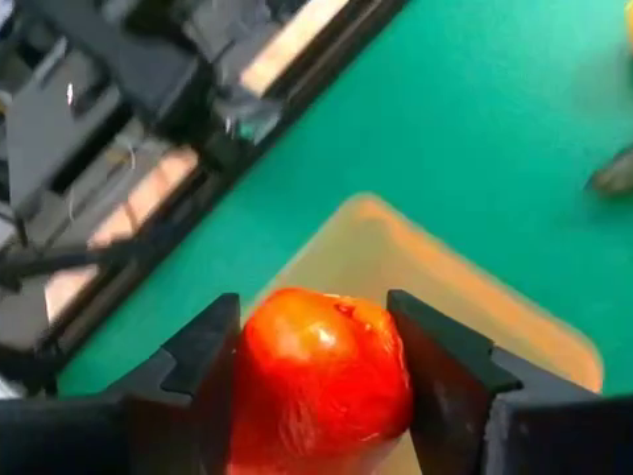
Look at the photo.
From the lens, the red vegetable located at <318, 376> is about 3.2 inches away.
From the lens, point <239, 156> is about 19.9 inches away.
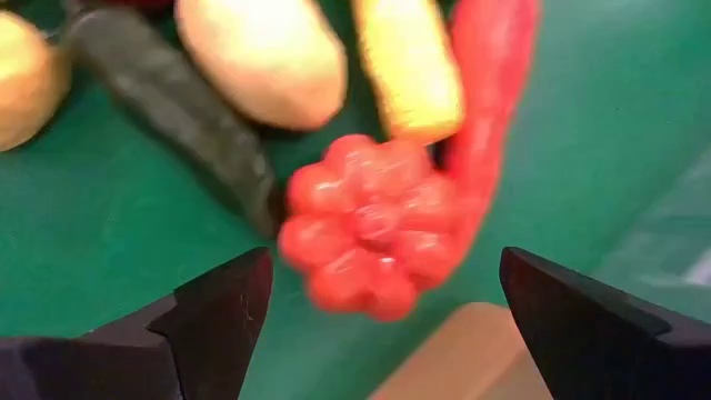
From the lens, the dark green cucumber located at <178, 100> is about 6.1 inches away.
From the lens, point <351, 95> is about 7.6 inches away.
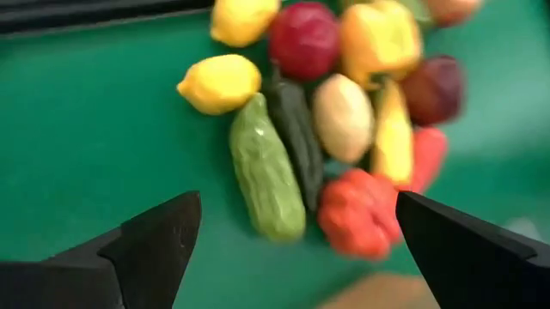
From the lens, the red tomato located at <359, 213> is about 9.4 inches away.
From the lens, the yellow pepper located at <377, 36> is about 9.8 inches away.
